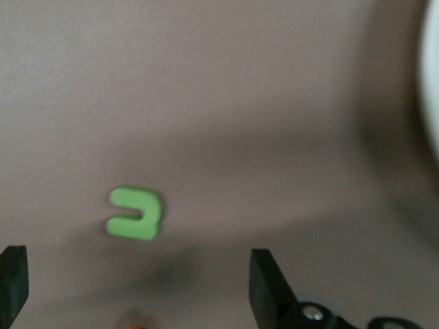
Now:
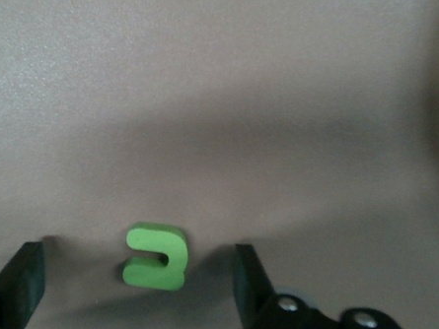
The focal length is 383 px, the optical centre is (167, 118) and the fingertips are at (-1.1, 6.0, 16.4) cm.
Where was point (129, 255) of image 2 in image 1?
[112, 213]
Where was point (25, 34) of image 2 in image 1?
[33, 30]
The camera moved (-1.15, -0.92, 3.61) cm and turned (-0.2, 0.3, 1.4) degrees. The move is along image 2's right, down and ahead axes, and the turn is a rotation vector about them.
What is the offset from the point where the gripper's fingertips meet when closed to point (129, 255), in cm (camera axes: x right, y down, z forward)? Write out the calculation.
Match in image 1: (112, 213)
Lens distortion: small
Corrected for the turn = (112, 213) rotated by (0.2, -0.3, -1.4) degrees = (112, 213)
Disparity in y = 213 - 255 = -42 px
Pixels from centre = 213 - 118 = 95 px
Depth = (focal length * move down - pixels from centre * move ahead) / disparity = (383 * (-0.92) - 95 * 3.61) / (-42) = (-352.36 - 342.95) / (-42) = -695.31 / (-42) = 16.6 cm
Right of the camera = (x - centre x) * depth / focal length = (129 - 167) * 16.6 / 383 = -1.6 cm
Down from the camera = (y - centre y) * depth / focal length = (255 - 118) * 16.6 / 383 = 5.9 cm
From the fingertips = (right, down, depth) - fingertips = (-1.6, 5.9, 16.6) - (-1.1, 6.0, 16.4) = (-0.5, -0.1, 0.2) cm
Would closing now pinch that exact spot? yes
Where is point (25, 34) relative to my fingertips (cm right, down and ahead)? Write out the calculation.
Match in image 1: (33, 30)
Lens distortion: small
Corrected for the turn = (33, 30) rotated by (0.2, -0.3, -1.4) degrees = (29, 32)
Disparity in x = 29 - 25 = 4 px, too small to triangulate
Depth ≈ 15.1 cm
Right of the camera = (x - centre x) * depth / focal length = (25 - 167) * 15.1 / 383 = -5.6 cm
Down from the camera = (y - centre y) * depth / focal length = (34 - 118) * 15.1 / 383 = -3.3 cm
From the fingertips = (right, down, depth) - fingertips = (-5.6, -3.3, 15.1) - (-1.1, 6.0, 16.4) = (-4.5, -9.3, -1.3) cm
Would closing now pinch that exact spot? no
